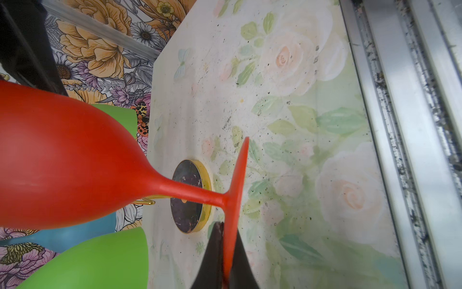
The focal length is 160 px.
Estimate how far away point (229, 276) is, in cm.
6.5
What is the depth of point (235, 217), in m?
0.069
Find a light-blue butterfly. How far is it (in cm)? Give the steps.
Position in the image: (183, 52)
Edges: (179, 77), (184, 49)
Apparent size = sqrt((184 - 179)^2 + (77 - 49)^2) = 28 px
Actual size: about 9.0 cm
Distance from the camera = focal length * actual size / apparent size = 160 * 9.0 / 28 = 51.4 cm
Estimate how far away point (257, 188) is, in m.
0.260
